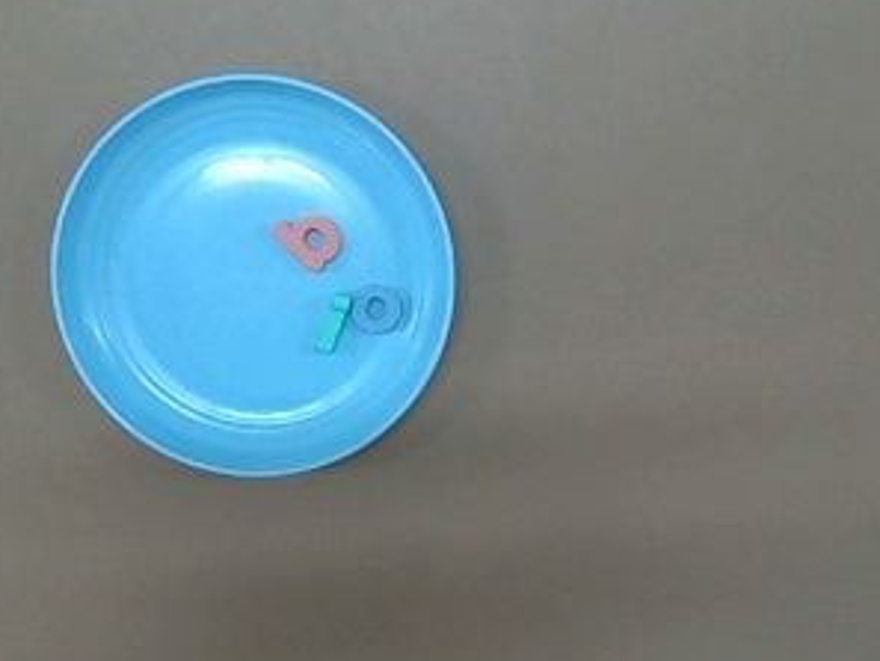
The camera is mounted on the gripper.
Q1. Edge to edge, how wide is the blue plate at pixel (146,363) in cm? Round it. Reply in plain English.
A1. The blue plate at pixel (146,363): about 20 cm.

